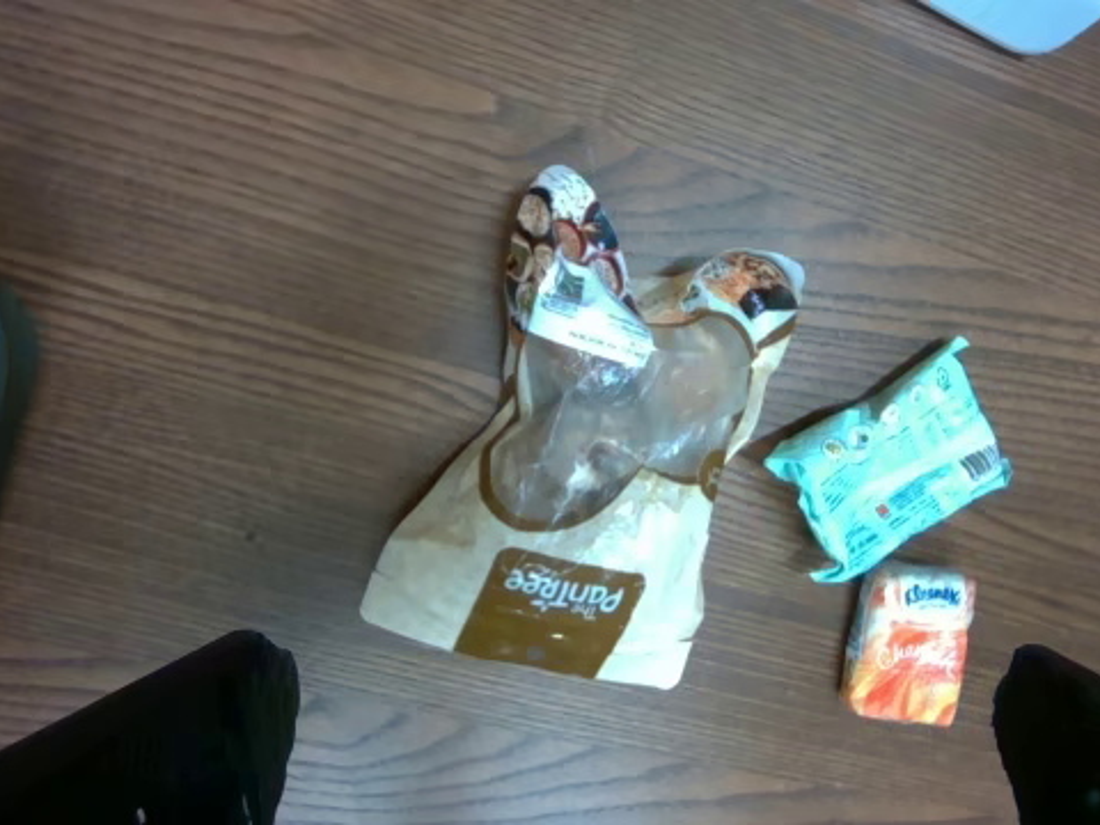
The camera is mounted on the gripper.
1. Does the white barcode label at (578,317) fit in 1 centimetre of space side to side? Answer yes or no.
No
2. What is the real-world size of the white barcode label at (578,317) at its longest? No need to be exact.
5 centimetres
